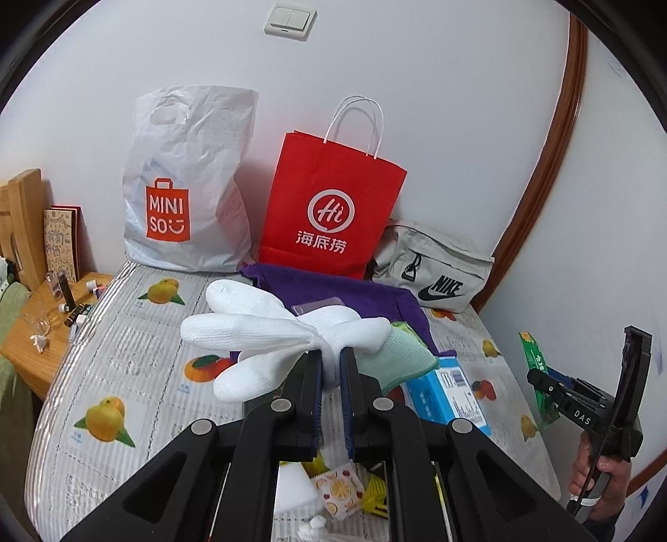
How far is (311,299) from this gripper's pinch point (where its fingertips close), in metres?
0.351

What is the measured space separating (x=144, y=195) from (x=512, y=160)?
2.917ft

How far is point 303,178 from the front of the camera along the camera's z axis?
409 millimetres

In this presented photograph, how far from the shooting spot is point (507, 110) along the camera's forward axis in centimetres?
43.7

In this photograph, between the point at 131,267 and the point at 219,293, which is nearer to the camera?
the point at 219,293

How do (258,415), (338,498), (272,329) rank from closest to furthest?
(258,415)
(272,329)
(338,498)

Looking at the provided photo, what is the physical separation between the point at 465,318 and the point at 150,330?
2.377ft

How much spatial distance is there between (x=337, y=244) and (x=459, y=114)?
0.452 metres

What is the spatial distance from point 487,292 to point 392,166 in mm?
610

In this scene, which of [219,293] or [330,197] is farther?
[330,197]

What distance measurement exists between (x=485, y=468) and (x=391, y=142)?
0.592 meters

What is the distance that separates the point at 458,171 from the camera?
21.73 inches

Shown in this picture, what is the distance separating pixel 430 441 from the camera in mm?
62

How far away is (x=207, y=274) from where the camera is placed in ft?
1.453

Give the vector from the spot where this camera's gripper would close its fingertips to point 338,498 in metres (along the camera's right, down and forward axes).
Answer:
(0.010, 0.195, 0.083)

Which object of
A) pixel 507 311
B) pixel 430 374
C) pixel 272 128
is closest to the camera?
pixel 430 374

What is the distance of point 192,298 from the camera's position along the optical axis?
38.4cm

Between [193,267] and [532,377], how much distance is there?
1.719 feet

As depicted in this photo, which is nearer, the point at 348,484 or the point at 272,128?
the point at 348,484

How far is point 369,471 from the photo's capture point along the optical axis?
0.829 feet

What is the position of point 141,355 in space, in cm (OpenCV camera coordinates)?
(-25.7, 8.9, 27.3)

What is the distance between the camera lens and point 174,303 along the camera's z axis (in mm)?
363

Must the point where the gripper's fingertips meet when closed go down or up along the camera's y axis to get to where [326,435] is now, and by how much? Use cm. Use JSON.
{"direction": "down", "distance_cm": 15.0}

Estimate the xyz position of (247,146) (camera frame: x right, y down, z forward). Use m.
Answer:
(-0.128, -0.224, 0.343)

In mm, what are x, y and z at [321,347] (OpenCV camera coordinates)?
(-3, 25, 111)

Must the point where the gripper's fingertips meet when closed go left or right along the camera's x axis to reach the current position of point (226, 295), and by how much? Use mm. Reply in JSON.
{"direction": "left", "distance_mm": 51}

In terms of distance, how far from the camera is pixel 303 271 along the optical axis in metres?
0.487
